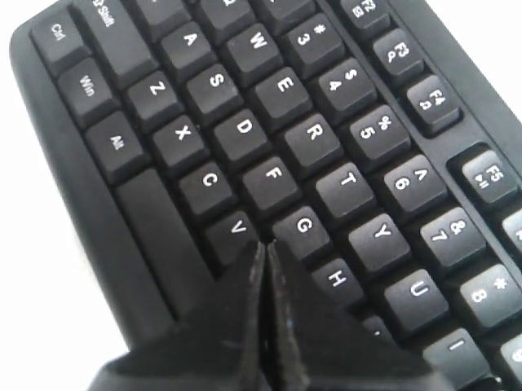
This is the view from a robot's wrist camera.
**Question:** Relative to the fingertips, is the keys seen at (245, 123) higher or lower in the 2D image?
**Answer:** Higher

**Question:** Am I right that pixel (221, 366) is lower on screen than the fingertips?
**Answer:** Yes

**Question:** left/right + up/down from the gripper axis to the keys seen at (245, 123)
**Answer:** Left 0.6 centimeters, then up 4.5 centimeters

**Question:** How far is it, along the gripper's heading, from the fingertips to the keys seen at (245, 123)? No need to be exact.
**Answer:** 1 inch

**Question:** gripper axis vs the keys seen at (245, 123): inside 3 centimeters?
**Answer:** No

